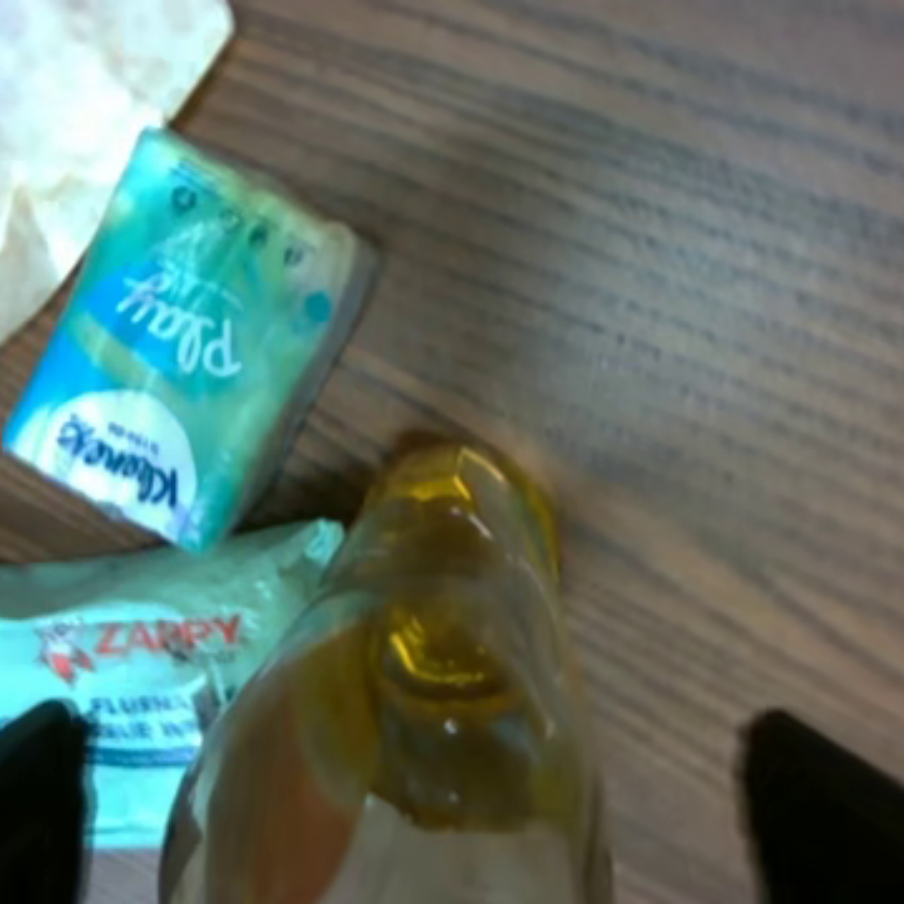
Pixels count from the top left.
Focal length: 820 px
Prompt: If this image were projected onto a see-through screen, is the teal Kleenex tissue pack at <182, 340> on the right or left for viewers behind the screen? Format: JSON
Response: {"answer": "right"}

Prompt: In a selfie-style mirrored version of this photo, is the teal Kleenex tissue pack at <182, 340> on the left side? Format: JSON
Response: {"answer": "no"}

